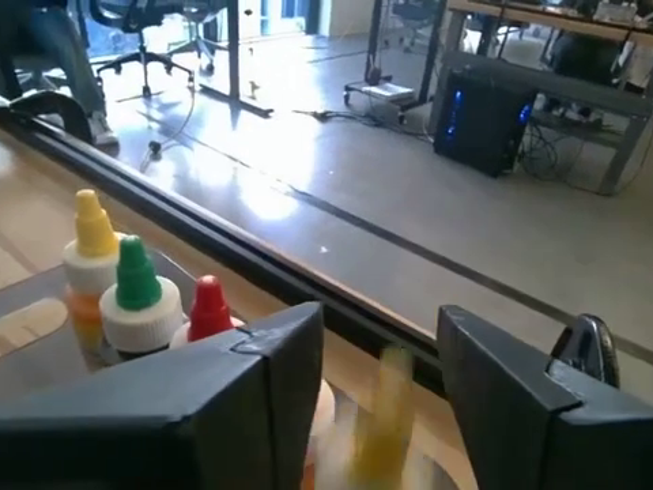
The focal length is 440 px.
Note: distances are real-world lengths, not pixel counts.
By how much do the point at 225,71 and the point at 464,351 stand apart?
11.957ft

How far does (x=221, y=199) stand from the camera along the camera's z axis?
207.7 centimetres

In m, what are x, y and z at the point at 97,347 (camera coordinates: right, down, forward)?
(-0.098, 0.044, 0.192)

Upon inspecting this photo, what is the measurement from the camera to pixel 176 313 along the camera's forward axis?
161 mm

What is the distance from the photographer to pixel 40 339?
269 mm

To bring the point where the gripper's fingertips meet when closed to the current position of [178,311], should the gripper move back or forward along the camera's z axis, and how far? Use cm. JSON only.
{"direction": "forward", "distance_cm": 5.5}

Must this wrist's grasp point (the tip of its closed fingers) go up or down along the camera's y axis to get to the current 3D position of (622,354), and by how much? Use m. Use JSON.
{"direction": "down", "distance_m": 0.352}

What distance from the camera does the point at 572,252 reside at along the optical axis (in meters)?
1.935

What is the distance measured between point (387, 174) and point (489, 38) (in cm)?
131.5

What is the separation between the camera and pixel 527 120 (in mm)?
2463

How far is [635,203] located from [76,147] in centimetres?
278.3

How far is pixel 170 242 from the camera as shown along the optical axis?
0.359 metres

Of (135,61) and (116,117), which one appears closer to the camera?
(116,117)

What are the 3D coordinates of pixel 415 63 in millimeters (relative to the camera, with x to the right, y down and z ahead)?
(792, -1607, 3871)

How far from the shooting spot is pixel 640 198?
96.90 inches

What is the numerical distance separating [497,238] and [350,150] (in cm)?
107.9

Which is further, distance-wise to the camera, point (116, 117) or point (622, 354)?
point (116, 117)

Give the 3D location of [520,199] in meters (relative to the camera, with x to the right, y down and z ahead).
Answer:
(1.034, -0.242, 2.310)

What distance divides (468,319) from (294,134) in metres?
2.822

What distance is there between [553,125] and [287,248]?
6.301 feet

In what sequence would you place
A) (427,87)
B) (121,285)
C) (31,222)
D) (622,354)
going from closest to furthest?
(121,285), (31,222), (622,354), (427,87)

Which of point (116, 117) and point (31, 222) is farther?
point (116, 117)

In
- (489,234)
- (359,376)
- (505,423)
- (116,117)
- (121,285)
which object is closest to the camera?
(505,423)

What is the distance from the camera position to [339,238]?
1.878m

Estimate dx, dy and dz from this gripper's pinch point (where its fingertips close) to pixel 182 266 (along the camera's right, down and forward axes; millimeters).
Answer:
(-123, -3, 228)

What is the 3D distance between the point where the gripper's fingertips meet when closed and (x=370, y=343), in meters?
0.179

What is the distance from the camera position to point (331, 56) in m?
4.408
